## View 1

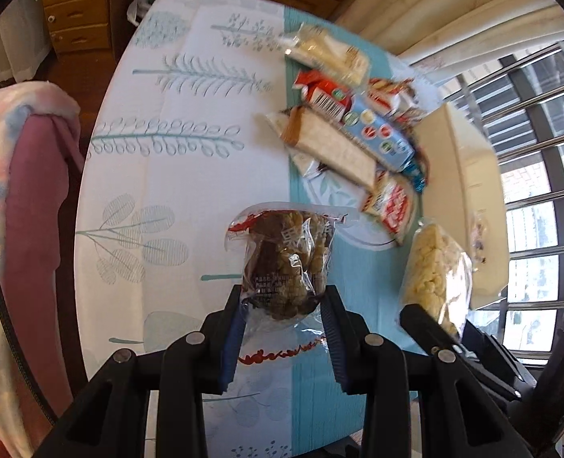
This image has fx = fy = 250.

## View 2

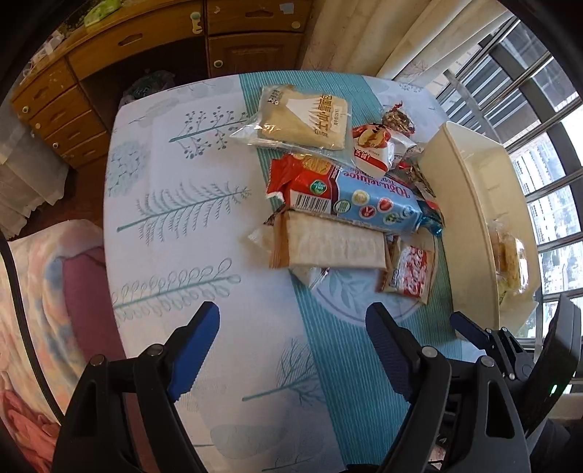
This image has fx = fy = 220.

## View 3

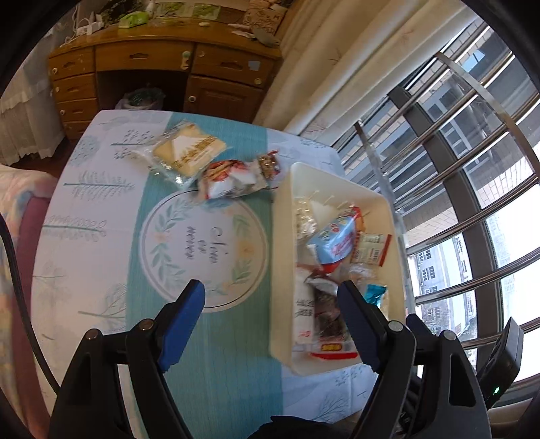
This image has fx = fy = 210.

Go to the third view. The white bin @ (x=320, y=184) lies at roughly 0.370 m from the camera.
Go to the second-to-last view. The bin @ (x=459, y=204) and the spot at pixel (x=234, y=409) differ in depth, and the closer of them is the spot at pixel (x=234, y=409).
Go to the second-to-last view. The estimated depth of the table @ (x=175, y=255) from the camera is 0.214 m.
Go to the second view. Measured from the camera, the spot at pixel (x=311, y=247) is 0.214 m away.
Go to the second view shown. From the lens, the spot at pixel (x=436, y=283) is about 0.263 m away.
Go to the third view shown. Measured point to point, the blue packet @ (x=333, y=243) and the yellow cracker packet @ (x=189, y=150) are 0.294 m apart.
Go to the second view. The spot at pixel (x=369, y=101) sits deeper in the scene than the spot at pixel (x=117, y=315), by 0.120 m.
